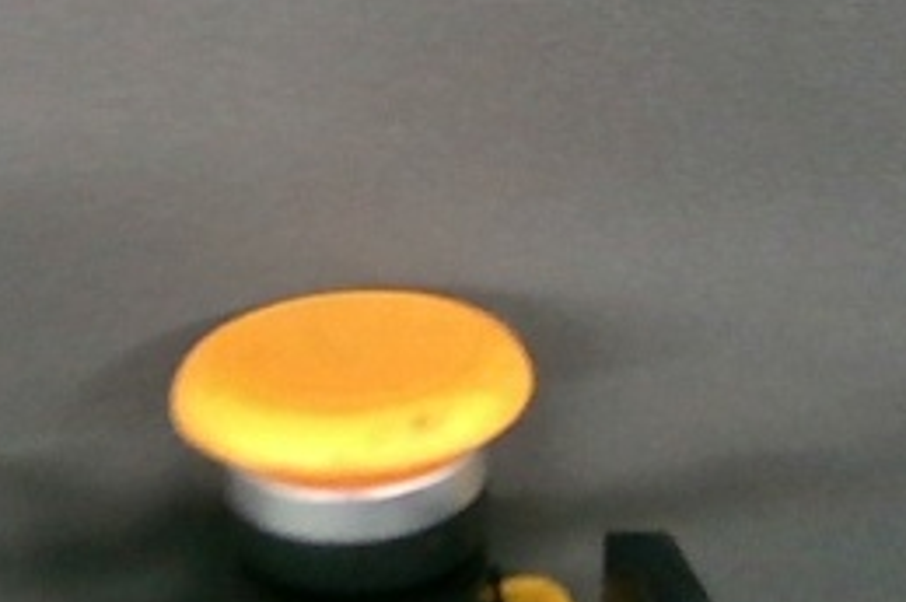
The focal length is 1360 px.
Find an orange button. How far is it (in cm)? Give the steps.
Location: (348, 386)
Edge pixels: (176, 388), (529, 388)
Size in pixels = 529 - 176 = 353 px
Real size ~ 3.9 cm
Depth = focal length * real size / size in pixels = 1360 * 3.9 / 353 = 15.0 cm
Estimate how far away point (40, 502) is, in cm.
17.4
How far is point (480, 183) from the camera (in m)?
0.166
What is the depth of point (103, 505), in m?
0.174
